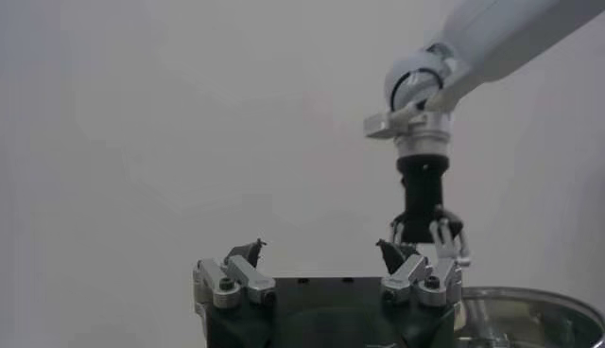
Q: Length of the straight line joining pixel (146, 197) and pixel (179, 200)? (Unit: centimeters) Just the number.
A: 6
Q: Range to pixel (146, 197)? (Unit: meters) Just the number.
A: 0.64
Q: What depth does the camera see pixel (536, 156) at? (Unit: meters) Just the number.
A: 0.77
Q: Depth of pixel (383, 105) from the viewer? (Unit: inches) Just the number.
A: 28
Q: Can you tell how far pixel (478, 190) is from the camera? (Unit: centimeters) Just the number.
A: 74
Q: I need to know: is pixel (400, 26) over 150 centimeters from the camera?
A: No
